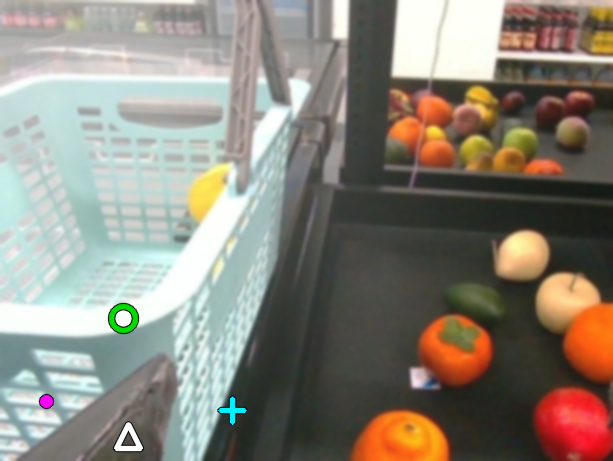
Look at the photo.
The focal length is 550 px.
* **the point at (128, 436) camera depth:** 0.081 metres
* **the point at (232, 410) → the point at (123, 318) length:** 0.244 metres
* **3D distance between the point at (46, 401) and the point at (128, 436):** 0.212 metres
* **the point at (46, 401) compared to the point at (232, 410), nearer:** the point at (46, 401)
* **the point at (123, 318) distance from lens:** 0.206 metres
